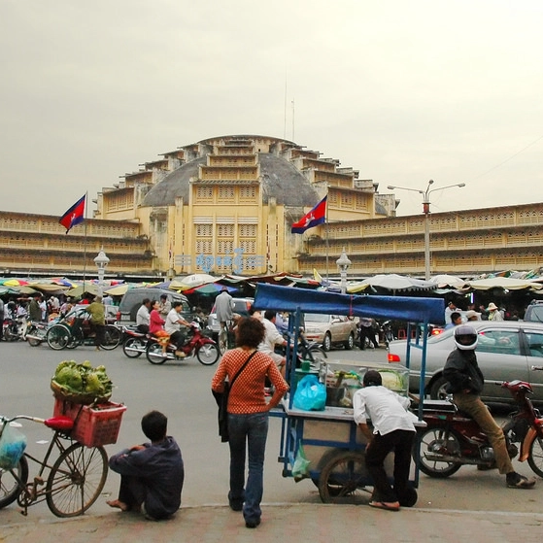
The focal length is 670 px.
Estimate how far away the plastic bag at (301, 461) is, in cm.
560.2
